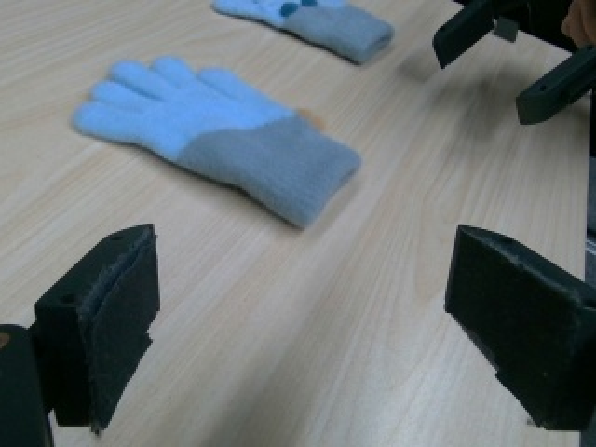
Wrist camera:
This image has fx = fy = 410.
Find the distance between the light blue fleece glove located at x=192, y=116 and the camera. 19 centimetres, roughly.
Find the distance between the grey cuff located at x=278, y=161 and the camera. 18 centimetres, roughly.
How wide must the gripper open to fit around the grey cuff located at x=278, y=161? That'd be about 6 centimetres.
